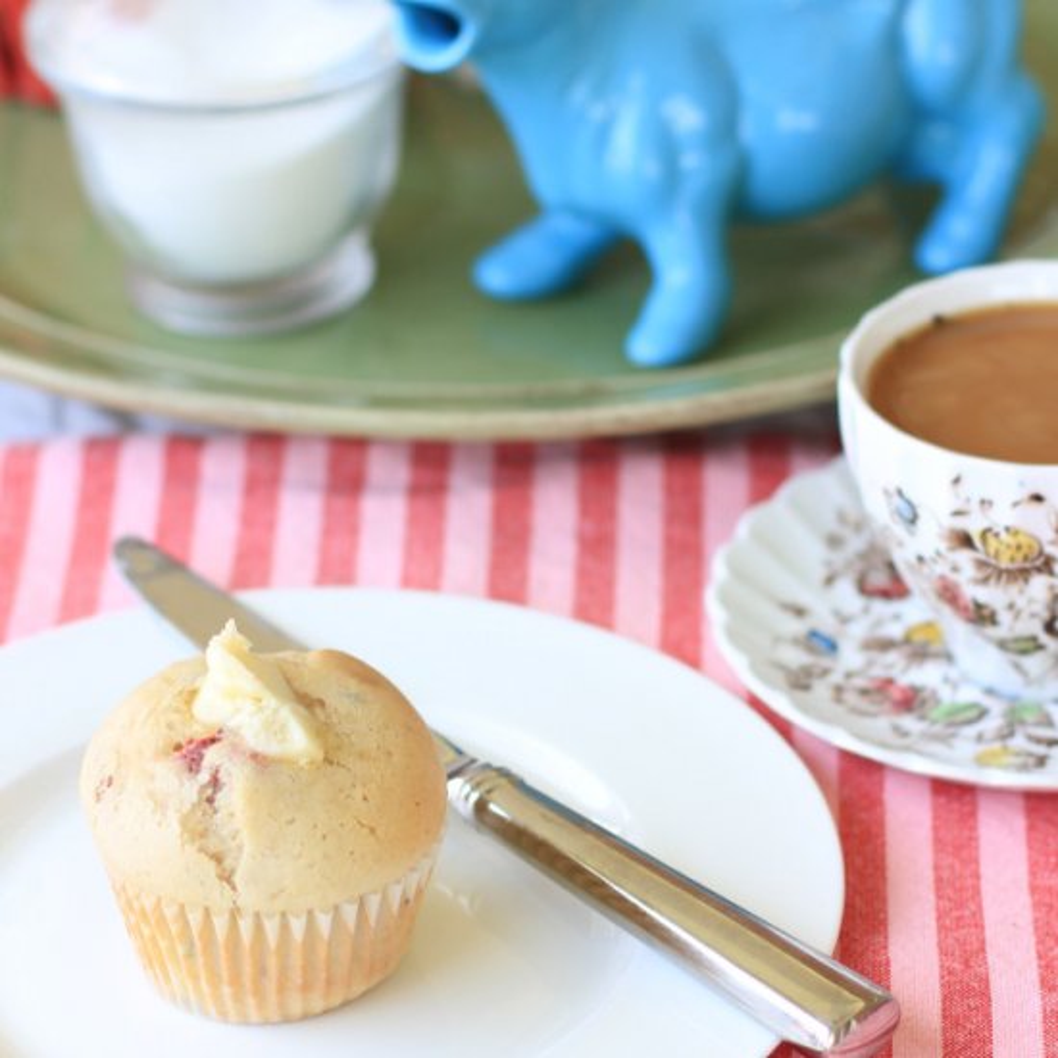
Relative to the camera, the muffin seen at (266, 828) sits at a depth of 55.1 centimeters.
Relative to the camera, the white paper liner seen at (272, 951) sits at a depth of 55.8 centimeters.
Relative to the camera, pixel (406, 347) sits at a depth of 81.2 centimeters.
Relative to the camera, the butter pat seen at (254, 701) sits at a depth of 55.9 centimeters.
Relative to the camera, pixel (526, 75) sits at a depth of 77.4 centimeters.
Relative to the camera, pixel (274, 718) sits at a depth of 55.8 centimeters.
